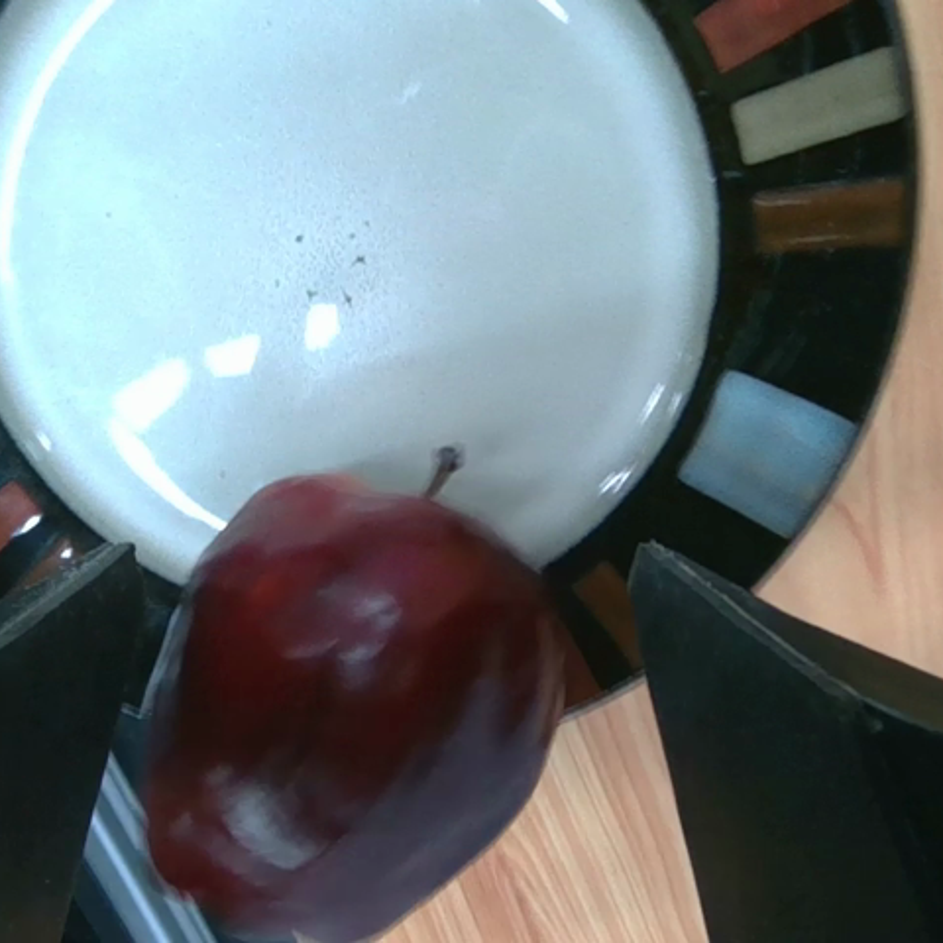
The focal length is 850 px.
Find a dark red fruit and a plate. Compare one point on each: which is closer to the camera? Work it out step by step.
Dark red fruit: at (360, 688), depth ≈ 13.2 cm
Plate: at (209, 246), depth ≈ 17.9 cm
Comparison: 13.2 < 17.9
Answer: dark red fruit
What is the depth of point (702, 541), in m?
0.184
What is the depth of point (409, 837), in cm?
13.9
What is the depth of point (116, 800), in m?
0.249
